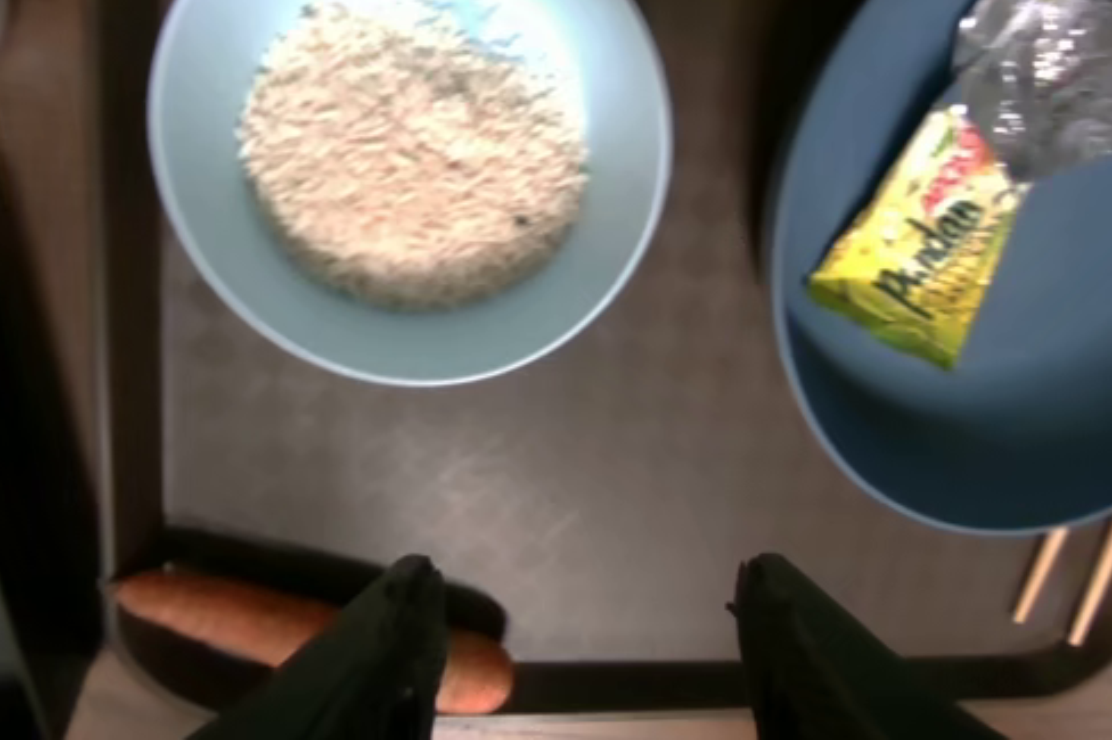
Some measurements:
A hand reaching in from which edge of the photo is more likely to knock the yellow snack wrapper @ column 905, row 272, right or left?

right

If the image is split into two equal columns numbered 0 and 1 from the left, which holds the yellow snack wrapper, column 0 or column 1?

column 1

